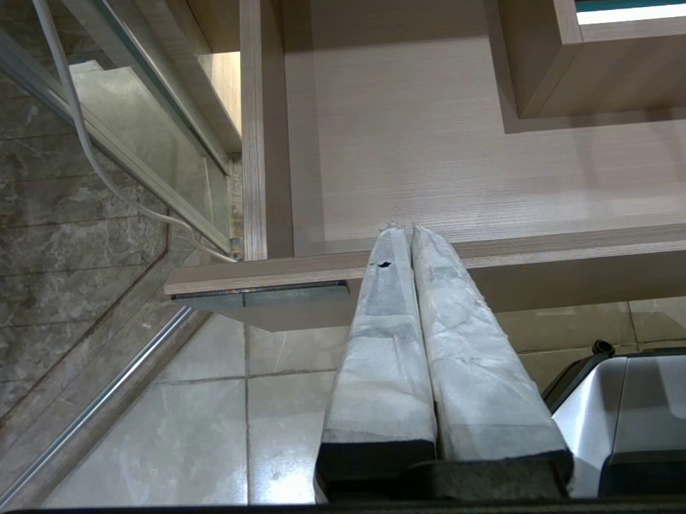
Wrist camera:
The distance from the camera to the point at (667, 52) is 39 cm.
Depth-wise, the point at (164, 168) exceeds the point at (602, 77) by 8 cm.
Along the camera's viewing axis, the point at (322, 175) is 50 cm out.
